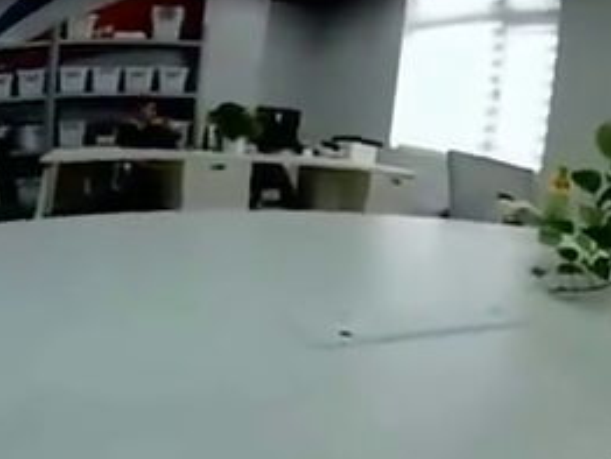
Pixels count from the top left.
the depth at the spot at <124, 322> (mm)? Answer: about 406 millimetres
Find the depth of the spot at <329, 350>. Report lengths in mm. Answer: about 395 millimetres
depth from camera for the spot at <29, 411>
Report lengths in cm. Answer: about 25.9 centimetres
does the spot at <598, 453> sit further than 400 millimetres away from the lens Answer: no
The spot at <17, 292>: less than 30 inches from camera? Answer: yes
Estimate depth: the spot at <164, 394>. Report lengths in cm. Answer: about 30.0 centimetres
